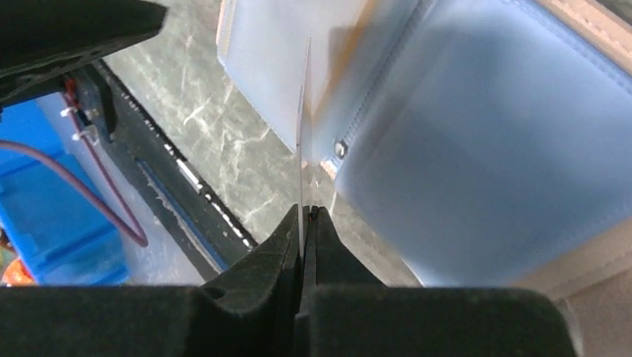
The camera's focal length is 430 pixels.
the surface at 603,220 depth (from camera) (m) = 0.097
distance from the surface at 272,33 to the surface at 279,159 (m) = 0.068
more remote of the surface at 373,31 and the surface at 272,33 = surface at 272,33
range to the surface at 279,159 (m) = 0.203
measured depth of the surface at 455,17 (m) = 0.104
